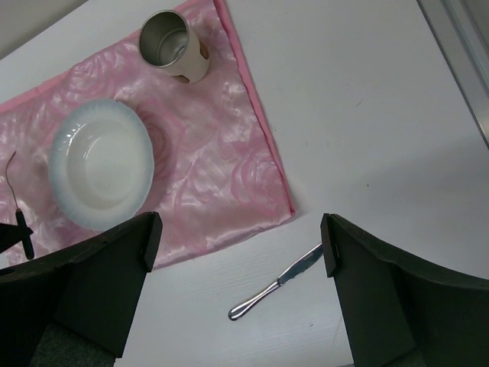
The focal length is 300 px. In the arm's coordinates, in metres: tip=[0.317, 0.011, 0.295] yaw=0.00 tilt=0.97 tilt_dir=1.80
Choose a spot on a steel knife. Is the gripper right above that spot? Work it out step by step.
Steel knife: pixel (275, 287)
Where the gripper would land: (310, 207)
Gap right in the image ≈ -0.050 m
Gap up in the image ≈ -0.114 m
Image right, in the arm's axes = (cos(yaw), sin(yaw)) = (cos(0.00), sin(0.00)) = (1.000, 0.000)
Image up, in the arm's axes = (-sin(yaw), cos(yaw)) = (0.000, 1.000)
Move = gap right × image right + gap up × image up = -0.050 × (1.000, 0.000) + (-0.114) × (0.000, 1.000) = (-0.050, -0.114) m
Goal = tip + move = (0.317, 0.011) + (-0.050, -0.114) = (0.267, -0.103) m
Distance to move = √((-0.050)² + (-0.114)²) = 0.124 m
Lined up (within 0.02 m)? 0.124 ≥ 0.02, so no
